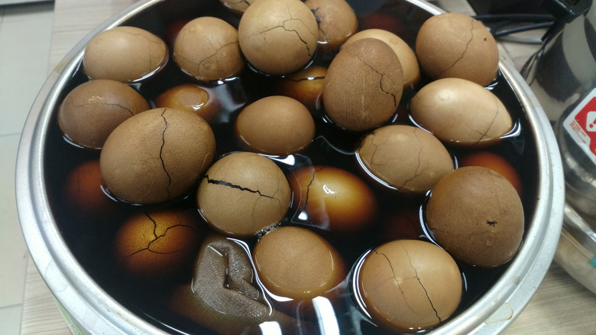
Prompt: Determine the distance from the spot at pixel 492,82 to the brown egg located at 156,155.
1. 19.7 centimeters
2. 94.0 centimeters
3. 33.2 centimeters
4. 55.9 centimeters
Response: 1. 19.7 centimeters

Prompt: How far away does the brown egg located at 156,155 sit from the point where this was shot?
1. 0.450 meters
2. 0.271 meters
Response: 2. 0.271 meters

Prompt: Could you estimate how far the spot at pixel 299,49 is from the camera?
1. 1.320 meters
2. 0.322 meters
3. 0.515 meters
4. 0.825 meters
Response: 2. 0.322 meters

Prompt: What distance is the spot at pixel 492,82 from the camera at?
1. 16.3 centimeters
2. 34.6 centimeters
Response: 2. 34.6 centimeters

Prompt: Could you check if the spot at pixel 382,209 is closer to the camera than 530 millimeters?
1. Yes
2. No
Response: 1. Yes

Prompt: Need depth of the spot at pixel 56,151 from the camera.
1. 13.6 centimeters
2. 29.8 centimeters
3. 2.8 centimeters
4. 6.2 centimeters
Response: 2. 29.8 centimeters

